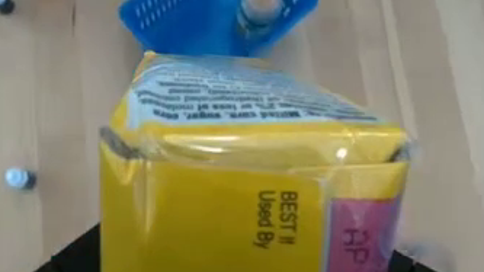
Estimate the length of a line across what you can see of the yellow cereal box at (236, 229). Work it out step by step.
True size ~ 4.0 cm
Edges: (101, 229), (394, 229)
Size in pixels = 394 - 101 = 293 px
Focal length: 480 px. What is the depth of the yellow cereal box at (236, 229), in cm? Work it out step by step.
Depth = focal length * true size / size in pixels = 480 * 4.0 / 293 = 6.6 cm
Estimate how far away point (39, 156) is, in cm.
46.3
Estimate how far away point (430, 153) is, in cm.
46.4
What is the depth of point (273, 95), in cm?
7.7
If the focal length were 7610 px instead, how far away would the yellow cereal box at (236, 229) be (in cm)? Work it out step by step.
Depth = focal length * true size / size in pixels = 7610 * 4.0 / 293 = 103.9 cm
